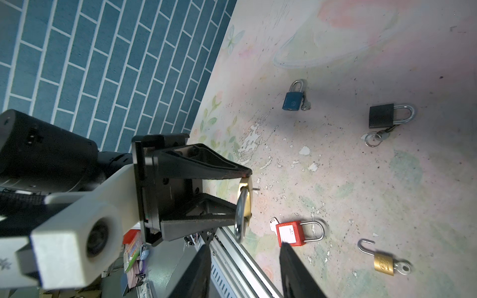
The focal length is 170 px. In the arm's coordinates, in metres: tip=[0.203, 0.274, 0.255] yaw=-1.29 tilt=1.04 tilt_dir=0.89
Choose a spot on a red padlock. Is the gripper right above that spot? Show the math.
Red padlock: pixel (289, 231)
Spot straight below the gripper: (350, 227)
Gap right in the image ~ -0.095 m
Gap up in the image ~ -0.009 m
Image right, in the arm's axes = (cos(yaw), sin(yaw)) = (cos(-1.29), sin(-1.29)) = (0.277, -0.961)
Image up, in the arm's axes = (-sin(yaw), cos(yaw)) = (0.961, 0.277)
Move = gap right * image right + gap up * image up = -0.095 * (0.277, -0.961) + (-0.009) * (0.961, 0.277) = (-0.035, 0.089) m
New position = tip + move = (0.203, 0.274) + (-0.035, 0.089) = (0.168, 0.363) m
Distance to move = sqrt((-0.035)**2 + 0.089**2) = 0.096 m
Lined up (within 0.02 m)? 0.096 >= 0.02, so no
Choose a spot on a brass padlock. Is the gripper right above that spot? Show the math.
Brass padlock: pixel (385, 264)
Spot straight below the gripper: (350, 227)
Gap right in the image ~ 0.035 m
Gap up in the image ~ -0.040 m
Image right, in the arm's axes = (cos(yaw), sin(yaw)) = (cos(-1.29), sin(-1.29)) = (0.277, -0.961)
Image up, in the arm's axes = (-sin(yaw), cos(yaw)) = (0.961, 0.277)
Move = gap right * image right + gap up * image up = 0.035 * (0.277, -0.961) + (-0.040) * (0.961, 0.277) = (-0.029, -0.045) m
New position = tip + move = (0.203, 0.274) + (-0.029, -0.045) = (0.174, 0.229) m
Distance to move = sqrt((-0.029)**2 + (-0.045)**2) = 0.054 m
Lined up (within 0.02 m)? 0.054 >= 0.02, so no
